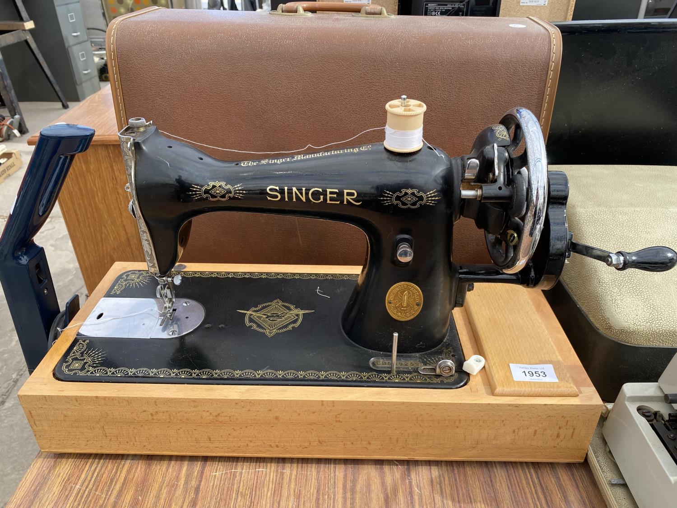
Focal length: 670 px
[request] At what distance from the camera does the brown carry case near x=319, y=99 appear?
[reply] Depth: 0.774 m.
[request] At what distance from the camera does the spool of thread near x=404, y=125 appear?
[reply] Depth: 0.579 m.
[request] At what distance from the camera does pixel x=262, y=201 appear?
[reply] Depth: 0.616 m.
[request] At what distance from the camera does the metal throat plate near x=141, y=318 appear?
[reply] Depth: 0.687 m.
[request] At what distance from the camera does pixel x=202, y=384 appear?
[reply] Depth: 0.616 m.
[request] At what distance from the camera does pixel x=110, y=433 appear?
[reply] Depth: 0.620 m.
